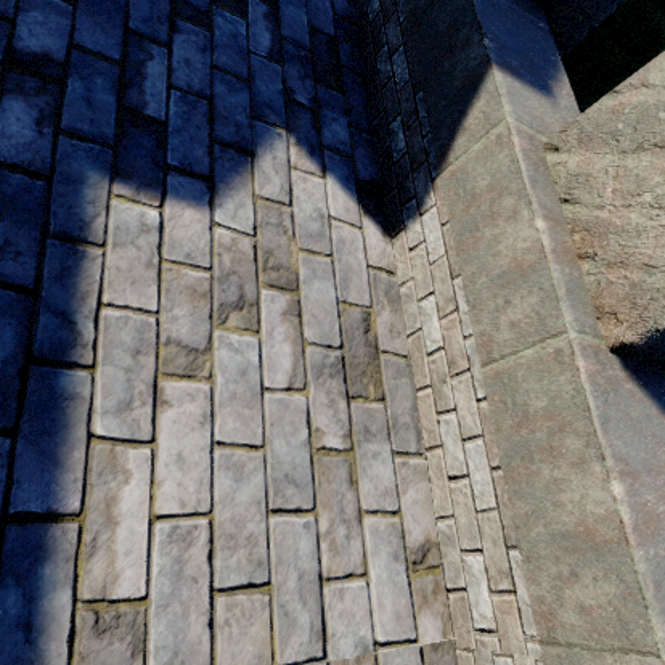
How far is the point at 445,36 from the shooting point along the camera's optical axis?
3.65 m

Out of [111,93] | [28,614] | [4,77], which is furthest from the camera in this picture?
[111,93]

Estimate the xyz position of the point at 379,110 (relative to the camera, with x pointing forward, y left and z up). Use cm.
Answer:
(417, -35, 175)

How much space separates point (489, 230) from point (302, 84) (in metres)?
1.89

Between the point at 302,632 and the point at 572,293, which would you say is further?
the point at 572,293

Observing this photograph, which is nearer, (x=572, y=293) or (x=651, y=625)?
(x=651, y=625)

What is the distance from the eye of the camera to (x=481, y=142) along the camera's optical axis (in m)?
3.22

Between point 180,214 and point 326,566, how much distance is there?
1997 millimetres

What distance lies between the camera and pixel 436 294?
130 inches

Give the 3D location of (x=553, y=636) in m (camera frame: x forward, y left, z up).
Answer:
(2.33, -0.97, -1.36)

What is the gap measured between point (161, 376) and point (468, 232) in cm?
197

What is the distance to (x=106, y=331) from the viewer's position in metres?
2.29

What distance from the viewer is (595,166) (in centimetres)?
290

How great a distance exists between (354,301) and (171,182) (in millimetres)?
1310

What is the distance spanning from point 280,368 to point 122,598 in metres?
1.32

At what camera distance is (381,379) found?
10.5 feet

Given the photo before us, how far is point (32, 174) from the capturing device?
241 cm

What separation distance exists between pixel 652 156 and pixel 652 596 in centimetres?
199

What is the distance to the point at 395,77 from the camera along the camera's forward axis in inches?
160

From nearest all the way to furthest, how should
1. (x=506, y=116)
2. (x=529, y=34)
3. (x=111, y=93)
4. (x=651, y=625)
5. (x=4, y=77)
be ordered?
(x=651, y=625)
(x=4, y=77)
(x=111, y=93)
(x=506, y=116)
(x=529, y=34)

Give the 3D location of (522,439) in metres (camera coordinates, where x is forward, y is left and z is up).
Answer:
(2.63, -0.93, -0.54)

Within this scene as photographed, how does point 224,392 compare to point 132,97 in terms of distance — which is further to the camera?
point 132,97

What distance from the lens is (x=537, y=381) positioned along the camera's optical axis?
2626 millimetres
